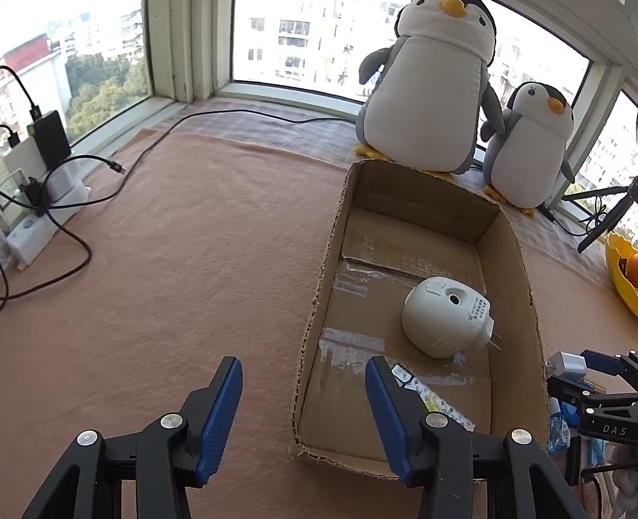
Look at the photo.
### As seen in the photo, which lies farther from the camera: pixel (547, 167) or pixel (504, 295)?
[a] pixel (504, 295)
[b] pixel (547, 167)
b

### Tell me by how much pixel (554, 238) is farther from the camera than the patterned lighter at (430, 393).
[a] 9.9 cm
[b] 19.9 cm
b

### Using depth, how far is the open cardboard box at (515, 264) from the patterned lighter at (430, 393)?
[a] 14.3 cm
[b] 8.7 cm
[c] 5.3 cm
a

### Estimate the real-world distance between pixel (197, 223) and pixel (288, 171).
[a] 19.9 cm
[b] 13.2 cm
[c] 8.7 cm
b

### Which lies at a shorter distance from the camera: pixel (197, 223) or the open cardboard box at (515, 264)?
[a] the open cardboard box at (515, 264)
[b] pixel (197, 223)
a

### What's the distance from my viewpoint to pixel (480, 181)?
[a] 172.2 cm
[b] 43.7 cm
[c] 86.8 cm
[d] 341.7 cm
b

### Could you estimate how far pixel (415, 293) is from the camera?
[a] 13.4 cm
[b] 21.6 cm
[c] 34.8 cm
[d] 56.2 cm
b

